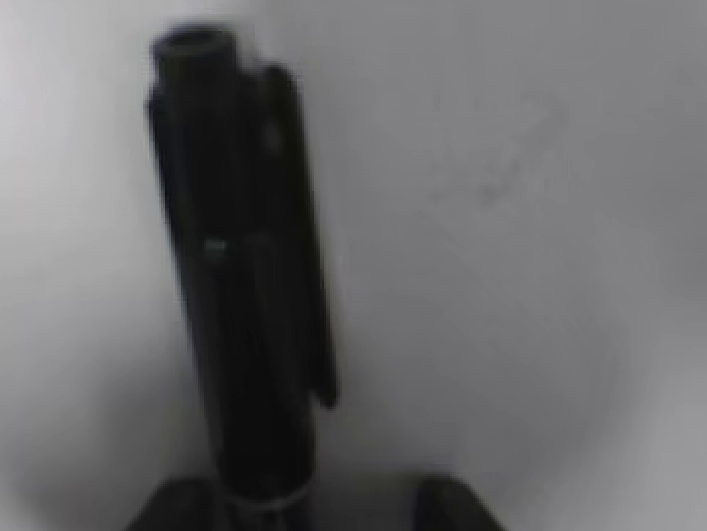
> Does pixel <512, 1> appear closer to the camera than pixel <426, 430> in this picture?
yes
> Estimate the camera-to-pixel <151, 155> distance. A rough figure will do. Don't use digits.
nine centimetres
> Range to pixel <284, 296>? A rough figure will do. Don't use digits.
ten centimetres
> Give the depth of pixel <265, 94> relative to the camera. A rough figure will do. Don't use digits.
nine centimetres
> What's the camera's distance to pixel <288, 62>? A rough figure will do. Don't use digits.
nine centimetres
